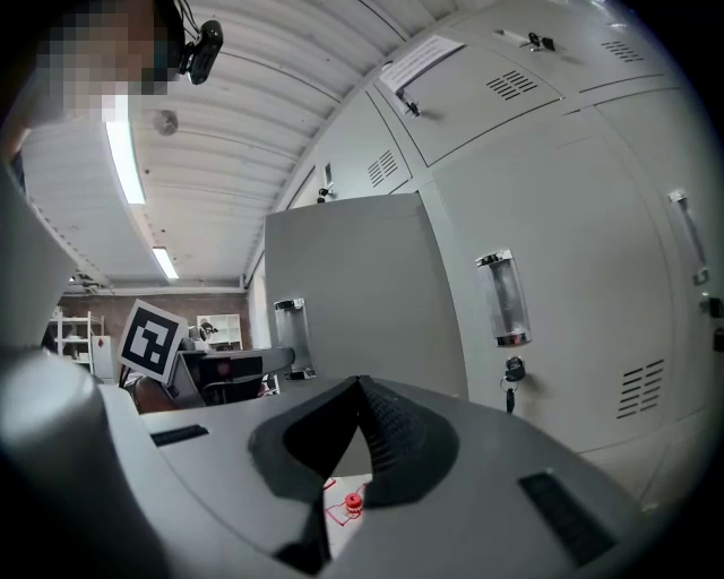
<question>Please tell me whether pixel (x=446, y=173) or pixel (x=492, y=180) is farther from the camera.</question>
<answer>pixel (x=446, y=173)</answer>
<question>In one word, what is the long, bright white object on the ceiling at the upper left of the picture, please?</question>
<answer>Light</answer>
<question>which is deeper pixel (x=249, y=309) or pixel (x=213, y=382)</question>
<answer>pixel (x=249, y=309)</answer>
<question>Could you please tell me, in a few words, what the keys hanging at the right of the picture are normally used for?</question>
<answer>Locking and unlocking</answer>
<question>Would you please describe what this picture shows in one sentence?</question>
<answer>A fisheye view past a gripper's dark fingertips shows a wall of grey metal cabinets with handles and keys, one with its door open, in a room with a ribbed white ceiling, strip lights and a black-and-white square marker.</answer>
